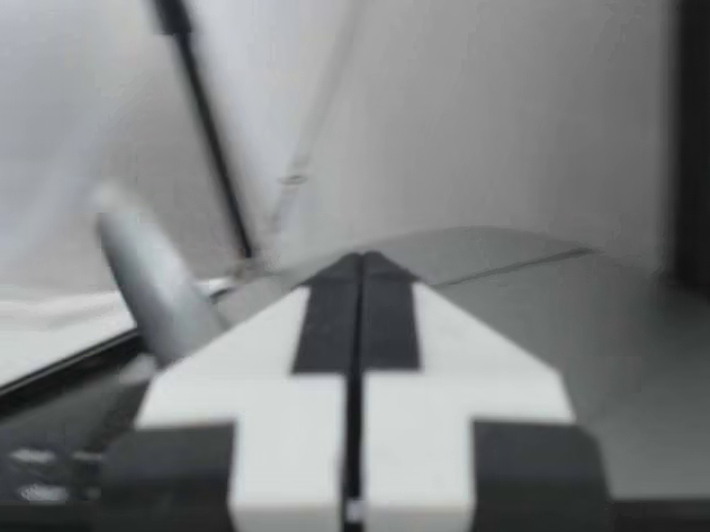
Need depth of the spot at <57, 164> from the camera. The camera is 77.0 cm from the spot at <57, 164>.
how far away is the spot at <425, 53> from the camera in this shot That's 43.0 cm.
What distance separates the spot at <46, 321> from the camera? It's about 83.8 cm away.
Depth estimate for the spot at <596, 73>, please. 32.0 cm from the camera.
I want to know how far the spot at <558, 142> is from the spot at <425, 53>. About 11.3 cm, straight-line.
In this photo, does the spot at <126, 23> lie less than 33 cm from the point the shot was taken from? no
